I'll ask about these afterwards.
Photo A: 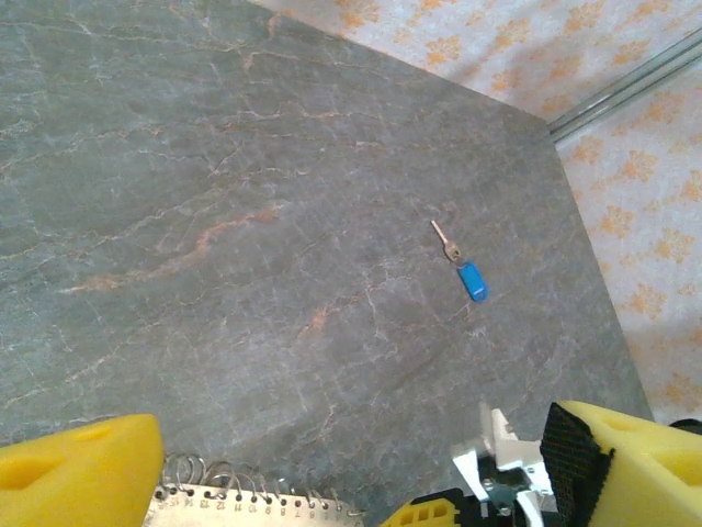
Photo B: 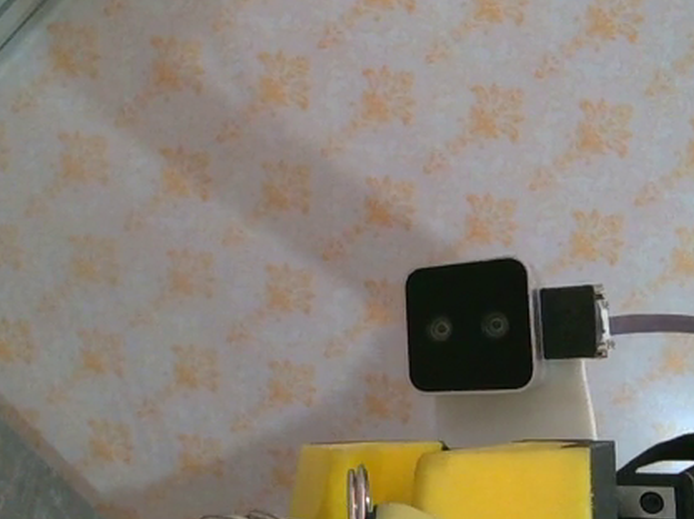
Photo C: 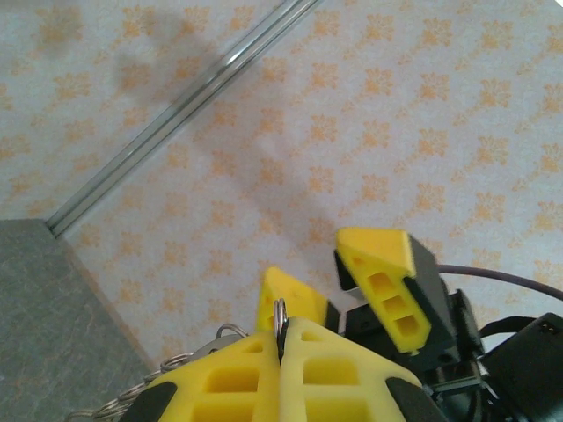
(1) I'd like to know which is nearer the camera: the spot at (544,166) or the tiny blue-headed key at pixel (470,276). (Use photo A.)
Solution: the tiny blue-headed key at pixel (470,276)
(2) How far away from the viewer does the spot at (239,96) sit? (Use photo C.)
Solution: 648 millimeters
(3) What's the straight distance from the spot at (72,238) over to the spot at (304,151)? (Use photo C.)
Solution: 511 millimeters
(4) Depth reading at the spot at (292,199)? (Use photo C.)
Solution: 635 millimeters
